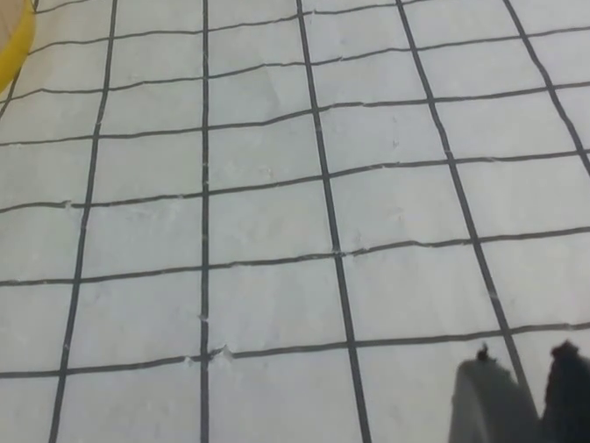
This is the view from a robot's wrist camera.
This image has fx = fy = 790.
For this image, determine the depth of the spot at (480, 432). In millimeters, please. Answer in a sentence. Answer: The image puts the spot at (480, 432) at a depth of 108 mm.
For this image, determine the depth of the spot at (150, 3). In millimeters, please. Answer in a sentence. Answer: The image puts the spot at (150, 3) at a depth of 426 mm.
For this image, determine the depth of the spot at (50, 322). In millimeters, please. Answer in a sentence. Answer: The image puts the spot at (50, 322) at a depth of 284 mm.
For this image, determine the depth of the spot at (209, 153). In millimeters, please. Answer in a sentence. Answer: The image puts the spot at (209, 153) at a depth of 338 mm.
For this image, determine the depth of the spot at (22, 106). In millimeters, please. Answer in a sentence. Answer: The image puts the spot at (22, 106) at a depth of 373 mm.
